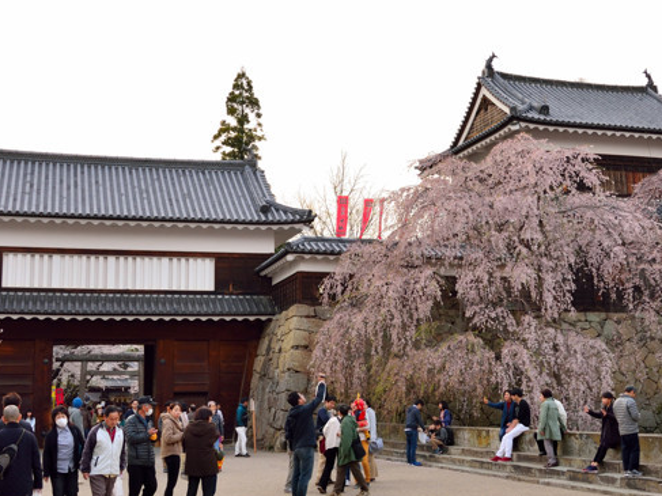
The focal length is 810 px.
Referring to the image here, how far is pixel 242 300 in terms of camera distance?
90.2 ft

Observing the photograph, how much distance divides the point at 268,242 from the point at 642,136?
13490 mm

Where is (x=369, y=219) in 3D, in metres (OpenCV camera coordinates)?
(1.43, -1.02, 29.77)

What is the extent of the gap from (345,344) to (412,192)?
4471 mm

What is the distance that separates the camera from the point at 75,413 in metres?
14.9

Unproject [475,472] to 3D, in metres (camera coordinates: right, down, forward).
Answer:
(3.01, 4.68, 16.49)

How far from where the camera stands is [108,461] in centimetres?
1016

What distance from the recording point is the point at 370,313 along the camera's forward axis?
21.4 meters

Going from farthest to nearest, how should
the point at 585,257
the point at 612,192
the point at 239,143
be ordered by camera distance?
the point at 239,143, the point at 612,192, the point at 585,257

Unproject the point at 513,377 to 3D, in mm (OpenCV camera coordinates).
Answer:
(4295, 3039, 18673)

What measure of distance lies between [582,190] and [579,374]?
7769 millimetres

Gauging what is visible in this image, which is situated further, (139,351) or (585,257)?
(139,351)

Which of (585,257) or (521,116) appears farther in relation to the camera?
(521,116)

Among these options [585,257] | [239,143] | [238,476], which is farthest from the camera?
[239,143]

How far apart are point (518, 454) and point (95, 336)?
1608 centimetres

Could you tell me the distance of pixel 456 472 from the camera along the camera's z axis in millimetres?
16753

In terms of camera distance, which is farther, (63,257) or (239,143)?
(239,143)

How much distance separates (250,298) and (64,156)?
10.0 meters

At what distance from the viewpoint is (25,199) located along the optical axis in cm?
2900

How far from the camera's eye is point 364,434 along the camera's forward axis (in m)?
14.5

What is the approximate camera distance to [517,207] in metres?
19.7

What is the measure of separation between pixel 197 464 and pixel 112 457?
1.08 metres

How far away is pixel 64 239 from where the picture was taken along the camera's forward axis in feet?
90.6
